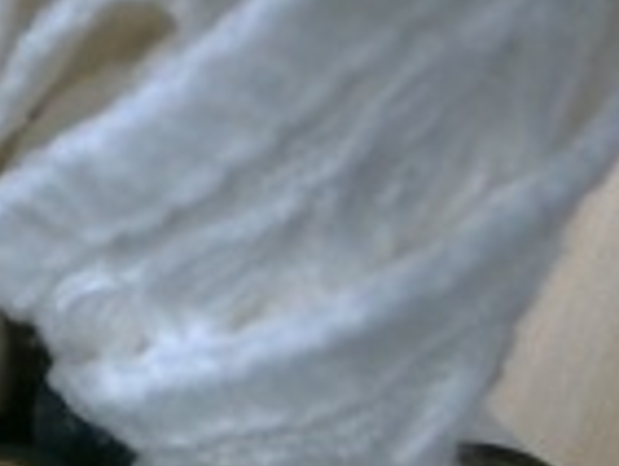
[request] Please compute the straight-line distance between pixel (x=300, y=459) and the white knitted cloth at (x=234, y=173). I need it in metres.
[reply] about 0.020 metres
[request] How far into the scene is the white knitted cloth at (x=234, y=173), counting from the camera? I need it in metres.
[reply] about 0.059 metres
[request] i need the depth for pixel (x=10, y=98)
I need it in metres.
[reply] about 0.063 metres
